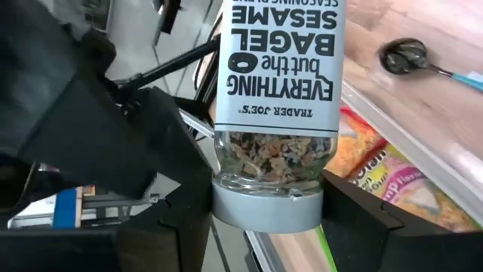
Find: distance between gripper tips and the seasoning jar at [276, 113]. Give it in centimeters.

3.8 centimeters from the fingertips.

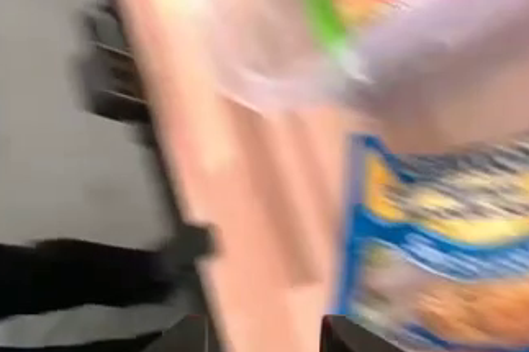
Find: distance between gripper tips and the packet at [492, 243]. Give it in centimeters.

18.3 centimeters from the fingertips.

